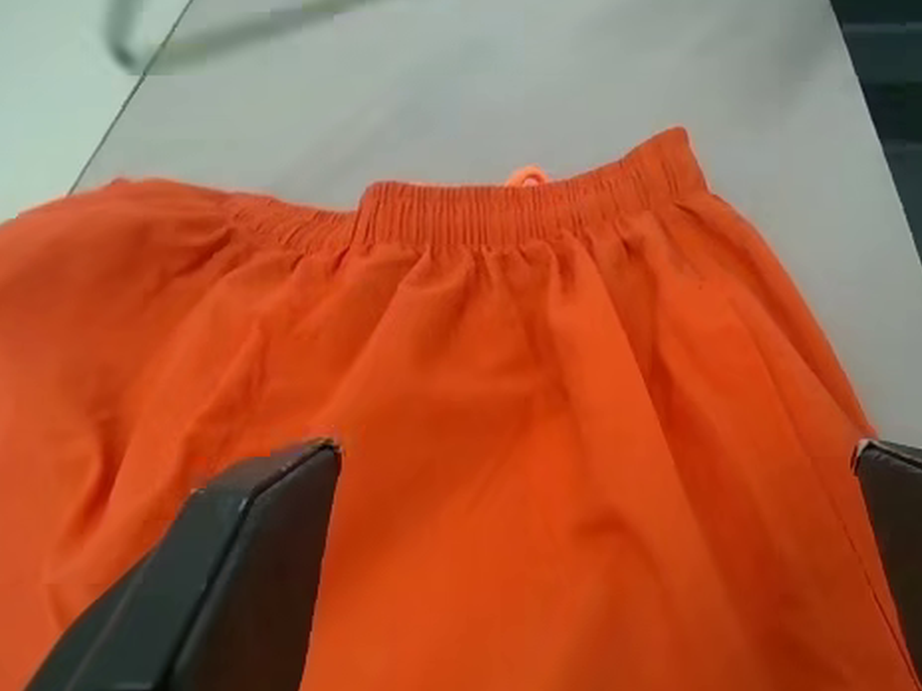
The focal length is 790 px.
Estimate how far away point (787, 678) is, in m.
0.172
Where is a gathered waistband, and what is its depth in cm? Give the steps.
Location: (658, 171)
Edges: (266, 235), (700, 169)
Span in the image = √((700 - 266)² + (235 - 169)²) = 439 px
Actual span ≈ 15.6 cm
Distance = focal length · actual span / span in the image = 790 · 15.6 / 439 = 28.1 cm
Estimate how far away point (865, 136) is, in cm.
29.5
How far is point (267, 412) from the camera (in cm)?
23.5
